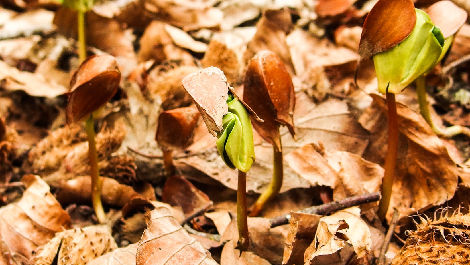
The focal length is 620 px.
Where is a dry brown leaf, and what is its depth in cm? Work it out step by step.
Position in the image: (413, 158)
Edge pixels: (372, 93), (439, 204)
Span in the image = √((439 - 372)² + (204 - 93)²) = 130 px
Real span ≈ 2.4 cm
Depth = focal length × real span / span in the image = 620 × 2.4 / 130 = 11.4 cm
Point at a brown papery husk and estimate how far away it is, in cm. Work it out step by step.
Position in the image: (269, 94)
Edge pixels: (264, 50), (277, 146)
Span in the image = √((277 - 264)² + (146 - 50)²) = 97 px
Real span ≈ 1.6 cm
Depth = focal length × real span / span in the image = 620 × 1.6 / 97 = 10.2 cm
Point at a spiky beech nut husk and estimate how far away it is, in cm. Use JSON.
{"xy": [454, 259], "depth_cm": 9.1}
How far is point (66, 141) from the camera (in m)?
0.131
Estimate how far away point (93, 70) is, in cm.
10.5
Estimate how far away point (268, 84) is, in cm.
9.8
